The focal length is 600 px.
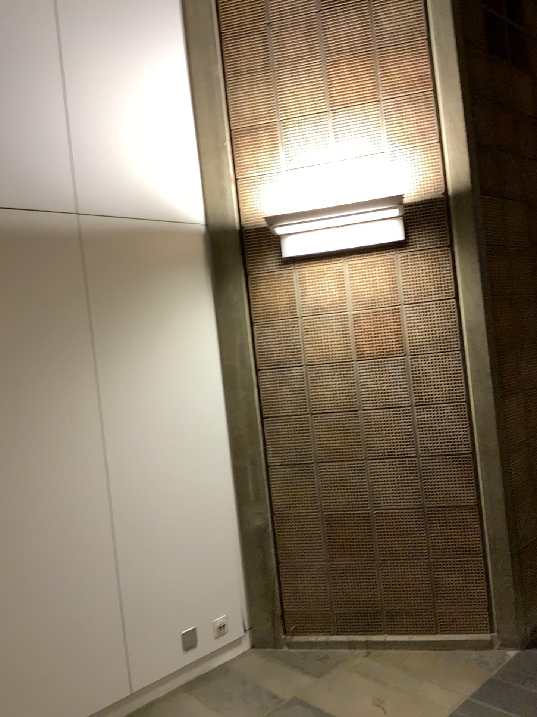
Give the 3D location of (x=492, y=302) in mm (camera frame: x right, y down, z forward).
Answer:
(1087, -232, 2883)

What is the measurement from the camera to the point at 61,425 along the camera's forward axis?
2.53m

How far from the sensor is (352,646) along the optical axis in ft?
9.78

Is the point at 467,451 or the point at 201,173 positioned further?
the point at 201,173

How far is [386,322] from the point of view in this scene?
2.98m

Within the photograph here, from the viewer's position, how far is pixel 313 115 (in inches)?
119

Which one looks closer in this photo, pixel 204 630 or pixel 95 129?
pixel 95 129

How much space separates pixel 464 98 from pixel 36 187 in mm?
2023

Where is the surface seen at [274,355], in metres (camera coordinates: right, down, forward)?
(0.04, 0.03, 3.10)

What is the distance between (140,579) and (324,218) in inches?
74.9

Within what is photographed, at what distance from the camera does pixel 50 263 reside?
8.34 ft

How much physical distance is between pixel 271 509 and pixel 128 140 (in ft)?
6.49

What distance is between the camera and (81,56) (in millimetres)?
2697

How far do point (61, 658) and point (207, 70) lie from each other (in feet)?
9.39

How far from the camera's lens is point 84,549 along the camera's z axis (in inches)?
101

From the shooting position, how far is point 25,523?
240 cm

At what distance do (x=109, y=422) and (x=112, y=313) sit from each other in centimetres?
50

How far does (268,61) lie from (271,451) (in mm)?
2006

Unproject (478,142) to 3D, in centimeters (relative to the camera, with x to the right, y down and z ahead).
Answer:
(108, -106, 306)

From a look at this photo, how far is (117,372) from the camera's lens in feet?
8.95
